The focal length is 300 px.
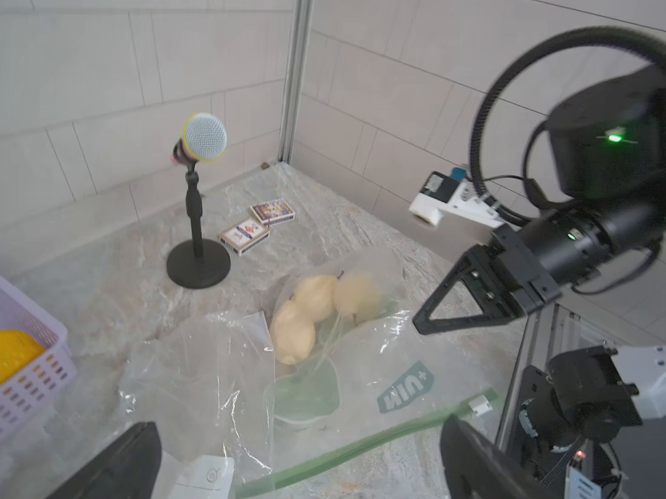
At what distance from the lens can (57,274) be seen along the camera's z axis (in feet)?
1.46

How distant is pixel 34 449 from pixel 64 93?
0.44m

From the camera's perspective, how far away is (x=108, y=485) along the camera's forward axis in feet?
0.21

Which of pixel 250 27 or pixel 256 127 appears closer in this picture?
pixel 250 27

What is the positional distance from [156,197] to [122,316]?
0.28 metres

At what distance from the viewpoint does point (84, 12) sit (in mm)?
392

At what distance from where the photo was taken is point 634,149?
8.00 inches

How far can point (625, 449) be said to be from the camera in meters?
0.50

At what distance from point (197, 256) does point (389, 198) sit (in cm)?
49.0

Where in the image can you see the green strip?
[350,449]

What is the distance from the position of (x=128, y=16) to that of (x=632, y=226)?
63.8cm

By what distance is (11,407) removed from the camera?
29.4 centimetres

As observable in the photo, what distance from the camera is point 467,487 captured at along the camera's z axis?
3.22 inches

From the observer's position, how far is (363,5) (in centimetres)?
64.6

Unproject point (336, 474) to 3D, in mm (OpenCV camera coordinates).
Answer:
(3, 260, 370)

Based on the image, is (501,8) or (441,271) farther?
(441,271)

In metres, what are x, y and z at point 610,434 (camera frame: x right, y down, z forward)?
(0.327, 0.206, 0.389)

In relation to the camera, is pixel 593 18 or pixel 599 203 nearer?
pixel 599 203
